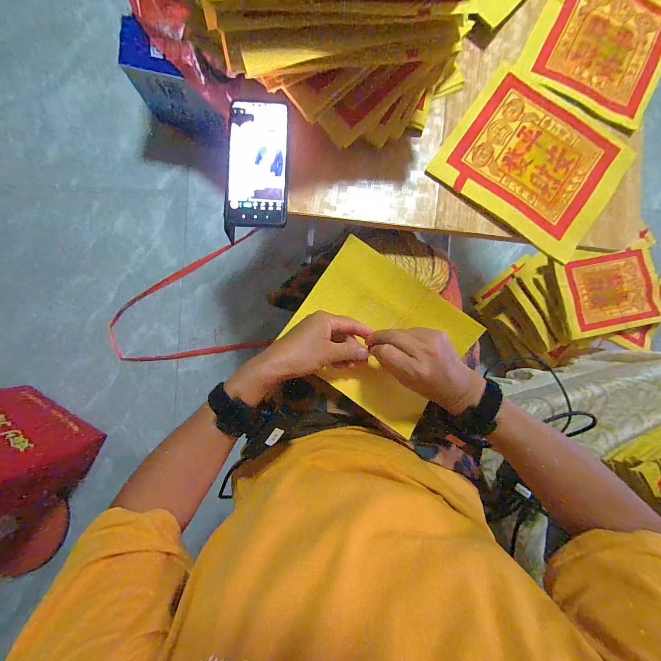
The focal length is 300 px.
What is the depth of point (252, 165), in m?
0.38
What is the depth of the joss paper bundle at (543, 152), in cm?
39.2
